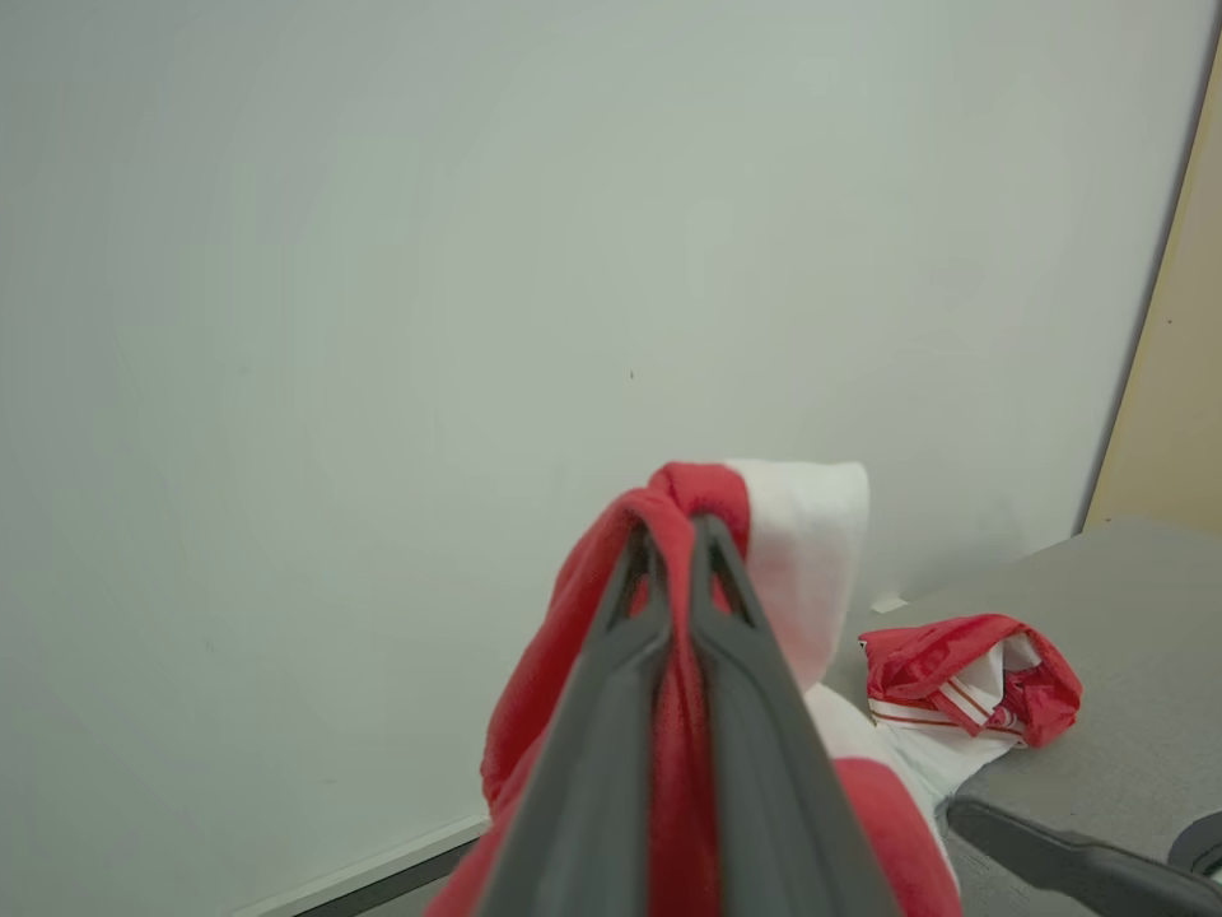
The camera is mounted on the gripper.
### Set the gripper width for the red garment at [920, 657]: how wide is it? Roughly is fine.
9 cm

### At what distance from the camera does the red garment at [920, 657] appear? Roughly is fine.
53 cm

